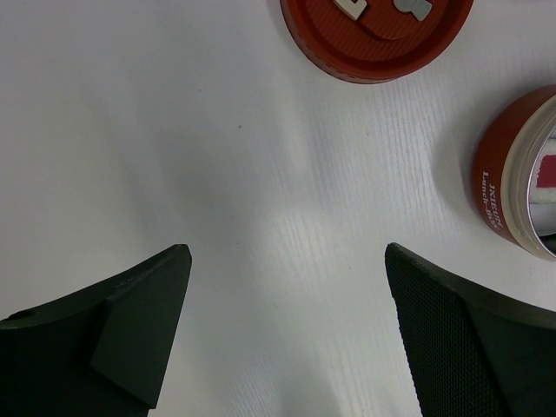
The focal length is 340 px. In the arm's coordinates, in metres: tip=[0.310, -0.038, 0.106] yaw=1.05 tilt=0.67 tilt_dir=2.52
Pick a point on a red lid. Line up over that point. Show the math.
Red lid: pixel (361, 41)
Going straight down, the gripper lands at: (275, 210)
Offset right in the image ≈ 0.052 m
Offset up in the image ≈ 0.106 m
Image right, in the arm's axes = (cos(yaw), sin(yaw)) = (cos(1.05), sin(1.05)) = (0.498, 0.867)
Image up, in the arm's axes = (-sin(yaw), cos(yaw)) = (-0.867, 0.498)
Move = offset right × image right + offset up × image up = 0.052 × (0.498, 0.867) + 0.106 × (-0.867, 0.498) = (-0.066, 0.098) m
Goal = tip + move = (0.310, -0.038) + (-0.066, 0.098) = (0.244, 0.060) m
Length of the move = √((-0.066)² + 0.098²) = 0.118 m
Lined up already (within 0.02 m)? 0.118 ≥ 0.02, so no
